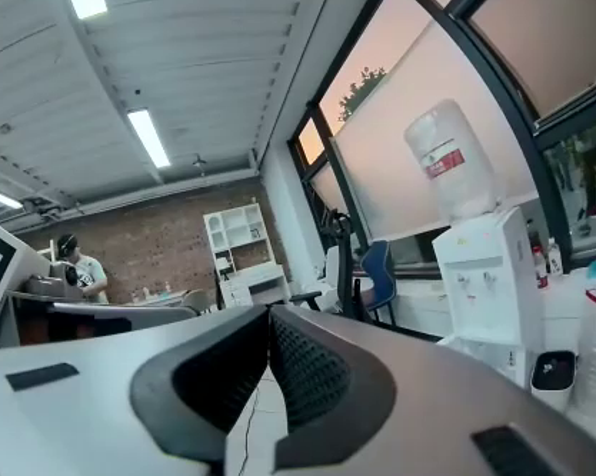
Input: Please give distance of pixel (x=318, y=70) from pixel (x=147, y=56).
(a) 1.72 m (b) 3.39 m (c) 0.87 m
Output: a
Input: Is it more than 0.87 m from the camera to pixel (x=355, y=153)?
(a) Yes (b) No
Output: a
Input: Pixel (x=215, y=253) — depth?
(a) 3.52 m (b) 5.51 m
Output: a
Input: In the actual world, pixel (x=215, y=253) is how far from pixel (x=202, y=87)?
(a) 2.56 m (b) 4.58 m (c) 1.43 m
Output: a
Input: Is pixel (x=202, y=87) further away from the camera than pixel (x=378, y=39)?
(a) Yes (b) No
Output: a
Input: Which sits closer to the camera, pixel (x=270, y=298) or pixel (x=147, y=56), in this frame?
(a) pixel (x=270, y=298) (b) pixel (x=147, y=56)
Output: b
